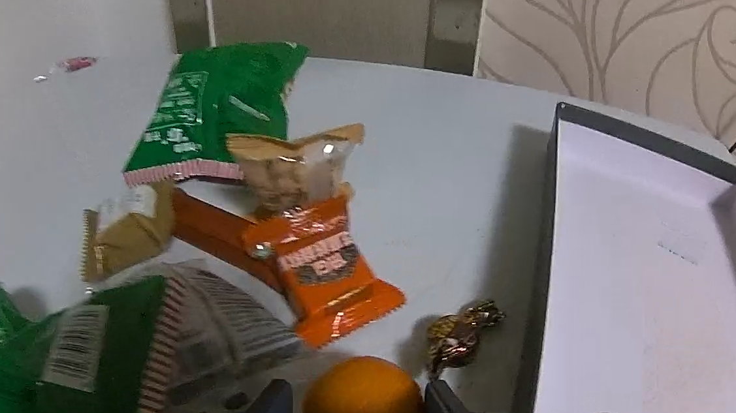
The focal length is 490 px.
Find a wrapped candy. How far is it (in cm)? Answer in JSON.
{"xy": [458, 333], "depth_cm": 21.0}
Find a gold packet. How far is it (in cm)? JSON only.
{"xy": [125, 235], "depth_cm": 23.5}
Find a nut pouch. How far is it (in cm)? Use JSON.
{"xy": [295, 169], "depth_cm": 22.7}
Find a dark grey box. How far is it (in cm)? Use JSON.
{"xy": [654, 313], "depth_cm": 23.4}
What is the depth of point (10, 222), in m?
0.279
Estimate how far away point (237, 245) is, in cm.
24.6
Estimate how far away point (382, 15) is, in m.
0.493
